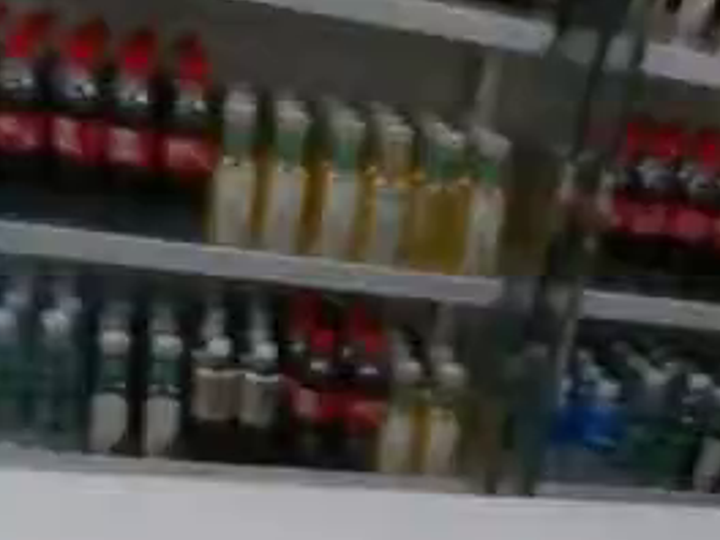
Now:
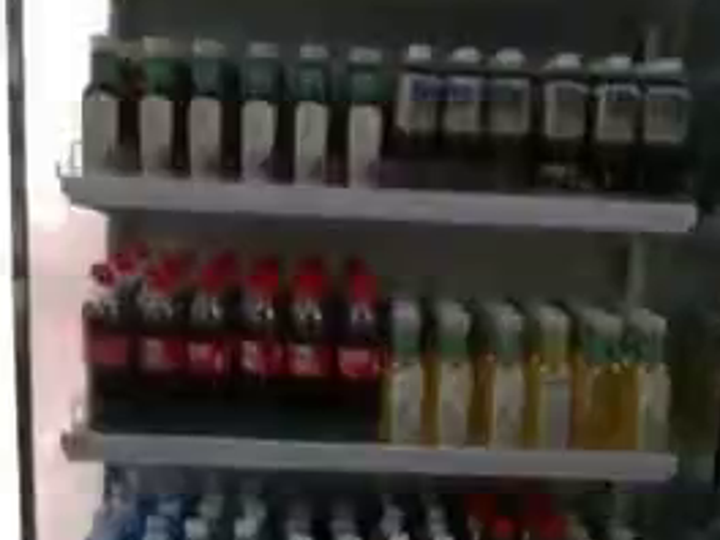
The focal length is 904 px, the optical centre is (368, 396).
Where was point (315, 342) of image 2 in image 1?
[138, 126]
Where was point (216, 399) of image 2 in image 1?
[25, 180]
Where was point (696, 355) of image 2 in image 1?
[533, 183]
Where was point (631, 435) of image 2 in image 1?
[460, 256]
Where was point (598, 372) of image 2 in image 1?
[435, 189]
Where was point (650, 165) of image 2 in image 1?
out of view
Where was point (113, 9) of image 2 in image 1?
out of view
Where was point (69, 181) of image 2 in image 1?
out of view
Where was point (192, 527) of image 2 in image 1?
out of view
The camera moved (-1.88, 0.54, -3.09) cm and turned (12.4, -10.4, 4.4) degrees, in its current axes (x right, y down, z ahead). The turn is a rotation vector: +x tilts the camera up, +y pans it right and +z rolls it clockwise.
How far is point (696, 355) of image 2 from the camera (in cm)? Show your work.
In image 1: (533, 183)
Lens distortion: small
Without the rotation = (533, 183) rotated by (-12.4, 10.4, -4.4) degrees = (693, 359)
Disparity in y = 359 − 355 = 4 px, too small to triangulate
Depth by eye ≈ 128.4 cm
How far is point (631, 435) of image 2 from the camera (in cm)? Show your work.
In image 1: (460, 256)
Lens distortion: small
Without the rotation = (460, 256) rotated by (-12.4, 10.4, -4.4) degrees = (625, 438)
Disparity in x = 625 − 631 = -6 px, too small to triangulate
Depth by eye ≈ 132.8 cm
